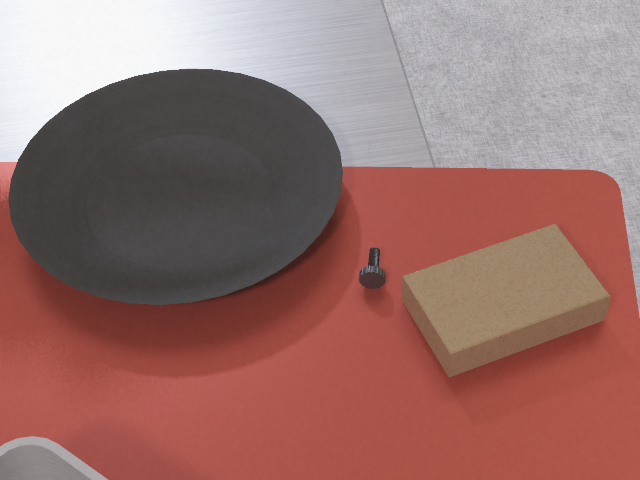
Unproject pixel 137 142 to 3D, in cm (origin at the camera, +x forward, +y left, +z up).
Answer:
(75.6, 11.0, 5.9)

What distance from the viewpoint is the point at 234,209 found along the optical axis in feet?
2.350

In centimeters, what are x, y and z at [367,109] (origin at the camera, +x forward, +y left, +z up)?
(77.9, -3.0, 8.1)

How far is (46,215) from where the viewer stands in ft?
2.311

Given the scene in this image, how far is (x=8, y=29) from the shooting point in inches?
33.32

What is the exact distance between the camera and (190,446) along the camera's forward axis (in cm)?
61.3

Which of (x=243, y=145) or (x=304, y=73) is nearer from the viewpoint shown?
(x=243, y=145)

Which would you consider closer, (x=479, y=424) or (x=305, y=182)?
(x=479, y=424)

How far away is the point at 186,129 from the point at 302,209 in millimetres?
106

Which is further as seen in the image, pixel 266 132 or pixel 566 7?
pixel 566 7

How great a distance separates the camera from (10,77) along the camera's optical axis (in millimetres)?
812

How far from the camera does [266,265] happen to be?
667 millimetres

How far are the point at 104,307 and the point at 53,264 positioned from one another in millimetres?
36

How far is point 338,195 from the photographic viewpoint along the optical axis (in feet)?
2.284

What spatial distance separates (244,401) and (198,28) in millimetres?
309

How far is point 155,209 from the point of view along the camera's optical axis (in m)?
0.718

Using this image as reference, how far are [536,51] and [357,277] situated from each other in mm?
1483
